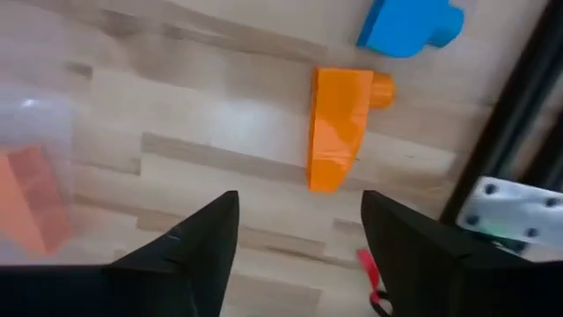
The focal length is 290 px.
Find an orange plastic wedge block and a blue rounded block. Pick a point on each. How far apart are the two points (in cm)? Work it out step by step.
Orange plastic wedge block: at (339, 125), depth ≈ 21.4 cm
Blue rounded block: at (408, 25), depth ≈ 19.0 cm
Gap across the image ≈ 7.7 cm
Depth gap = 21.4 - 19.0 = 2.4 cm
Distance = √(gap across the image² + depth gap²) = √(7.7² + 2.4²) = 8.1 cm
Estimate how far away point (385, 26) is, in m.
0.191
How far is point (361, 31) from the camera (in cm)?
22.0
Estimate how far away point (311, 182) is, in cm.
22.9
